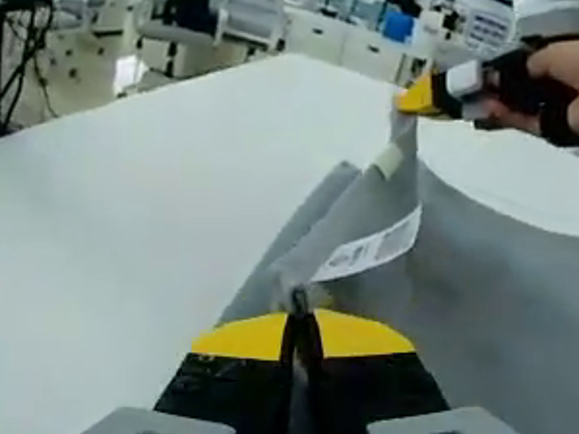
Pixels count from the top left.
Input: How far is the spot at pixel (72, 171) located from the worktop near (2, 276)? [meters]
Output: 0.13 meters
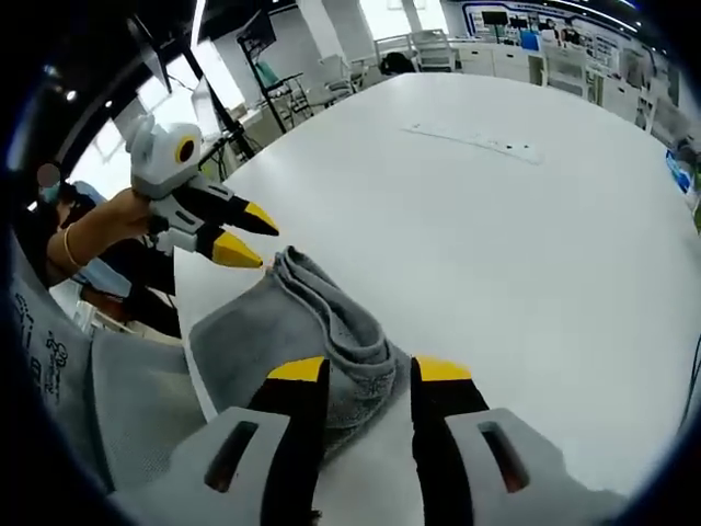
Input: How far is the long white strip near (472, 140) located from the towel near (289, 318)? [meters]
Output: 0.39 meters
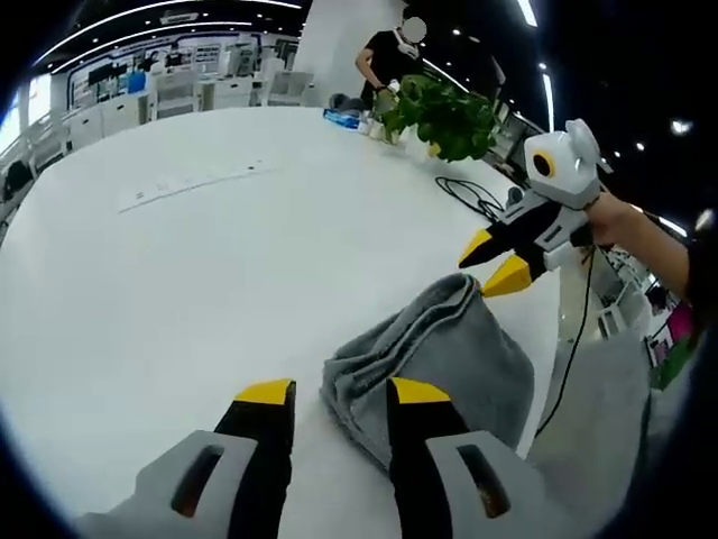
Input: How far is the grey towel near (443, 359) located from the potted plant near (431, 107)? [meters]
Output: 0.63 meters
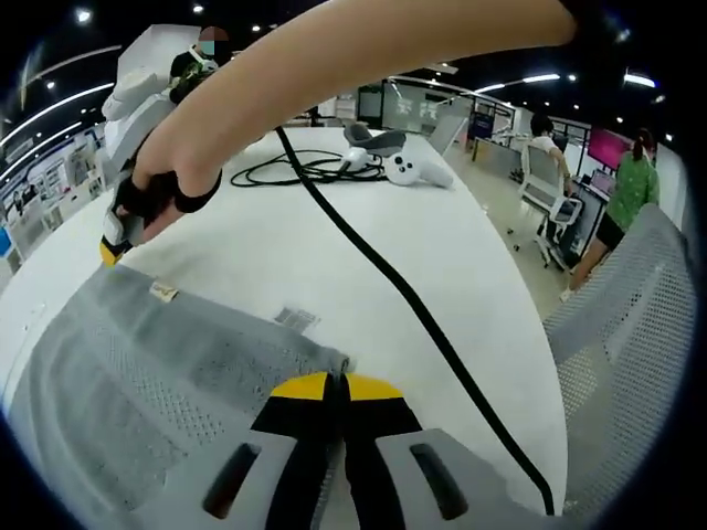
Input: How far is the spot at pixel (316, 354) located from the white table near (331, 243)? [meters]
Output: 0.13 meters
